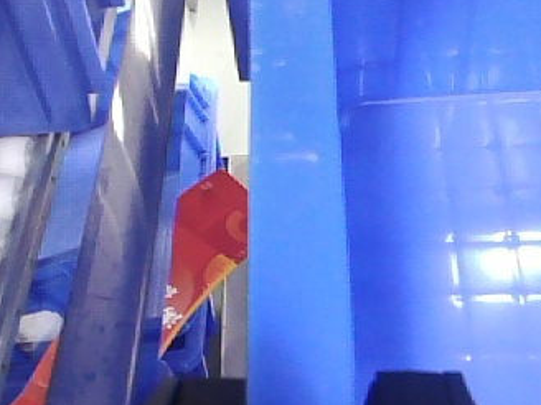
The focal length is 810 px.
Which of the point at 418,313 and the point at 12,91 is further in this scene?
the point at 12,91

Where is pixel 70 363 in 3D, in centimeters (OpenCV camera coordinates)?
(-9.3, 7.5, 38.5)

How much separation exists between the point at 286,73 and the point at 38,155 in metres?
0.387

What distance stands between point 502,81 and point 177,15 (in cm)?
33.5

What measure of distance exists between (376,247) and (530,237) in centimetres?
5.7

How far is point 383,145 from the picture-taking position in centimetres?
33.6

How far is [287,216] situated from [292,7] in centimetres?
6.0

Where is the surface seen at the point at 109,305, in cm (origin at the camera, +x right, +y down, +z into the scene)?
(-7.9, 5.1, 40.6)

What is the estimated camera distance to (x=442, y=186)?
321mm

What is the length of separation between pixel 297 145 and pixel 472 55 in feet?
0.644

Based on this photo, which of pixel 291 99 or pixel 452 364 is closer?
pixel 291 99

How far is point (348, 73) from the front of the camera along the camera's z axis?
333 millimetres

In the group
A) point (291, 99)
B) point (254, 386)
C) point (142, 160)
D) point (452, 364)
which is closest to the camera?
point (254, 386)

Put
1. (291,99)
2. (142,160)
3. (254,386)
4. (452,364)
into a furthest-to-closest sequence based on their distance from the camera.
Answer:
(142,160) > (452,364) > (291,99) > (254,386)

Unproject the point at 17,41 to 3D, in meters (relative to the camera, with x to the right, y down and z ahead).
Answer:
(-0.145, -0.092, 0.472)

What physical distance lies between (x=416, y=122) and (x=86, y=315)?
0.186 metres

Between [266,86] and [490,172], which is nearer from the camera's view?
[266,86]

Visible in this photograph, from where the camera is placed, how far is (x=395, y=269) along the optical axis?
30.4 centimetres

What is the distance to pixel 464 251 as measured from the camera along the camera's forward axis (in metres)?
0.305

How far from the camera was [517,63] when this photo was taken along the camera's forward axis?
1.047ft

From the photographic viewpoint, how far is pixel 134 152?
0.493 metres

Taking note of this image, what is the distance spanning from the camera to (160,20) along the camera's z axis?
0.578 meters

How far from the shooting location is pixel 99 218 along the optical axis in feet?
1.459
